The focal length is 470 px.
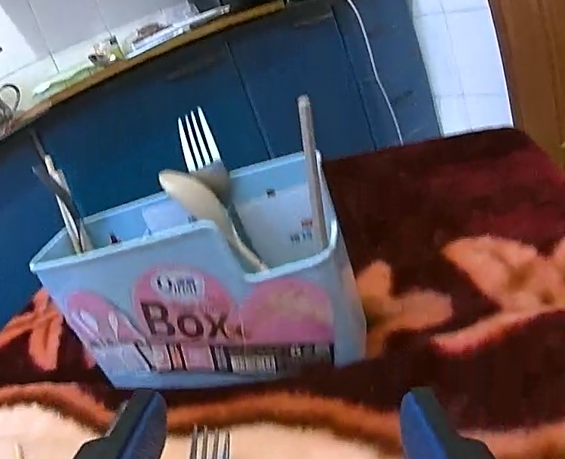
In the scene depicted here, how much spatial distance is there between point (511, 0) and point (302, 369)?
1273 millimetres

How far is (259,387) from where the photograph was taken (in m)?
0.260

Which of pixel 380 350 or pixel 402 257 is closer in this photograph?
pixel 380 350

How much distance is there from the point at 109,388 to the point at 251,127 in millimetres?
817

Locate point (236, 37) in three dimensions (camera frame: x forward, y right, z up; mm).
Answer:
(982, -102, 437)

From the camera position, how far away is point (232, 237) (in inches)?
10.53

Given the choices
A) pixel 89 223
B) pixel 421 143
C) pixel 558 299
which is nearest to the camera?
pixel 558 299

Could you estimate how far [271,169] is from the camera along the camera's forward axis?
0.881 ft

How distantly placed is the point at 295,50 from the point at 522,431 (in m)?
1.077

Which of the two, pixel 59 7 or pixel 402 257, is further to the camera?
pixel 59 7

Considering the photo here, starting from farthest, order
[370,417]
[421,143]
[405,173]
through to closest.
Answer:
1. [421,143]
2. [405,173]
3. [370,417]

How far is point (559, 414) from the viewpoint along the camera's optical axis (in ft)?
0.563

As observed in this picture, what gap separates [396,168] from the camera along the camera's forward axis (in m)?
0.465

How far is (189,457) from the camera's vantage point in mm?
214

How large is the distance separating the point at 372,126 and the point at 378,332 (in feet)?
3.684

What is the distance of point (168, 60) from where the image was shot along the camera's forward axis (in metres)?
0.881

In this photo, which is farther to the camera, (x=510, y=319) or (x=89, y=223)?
(x=89, y=223)

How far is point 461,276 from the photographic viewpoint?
11.26 inches

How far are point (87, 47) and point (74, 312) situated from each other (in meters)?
1.207

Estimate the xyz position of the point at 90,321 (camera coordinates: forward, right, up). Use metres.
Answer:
(0.273, -0.122, -0.057)

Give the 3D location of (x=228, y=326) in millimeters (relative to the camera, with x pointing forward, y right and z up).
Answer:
(251, -30, -54)

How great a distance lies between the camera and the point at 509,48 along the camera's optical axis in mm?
1168

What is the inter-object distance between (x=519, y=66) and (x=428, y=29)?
1.217 ft
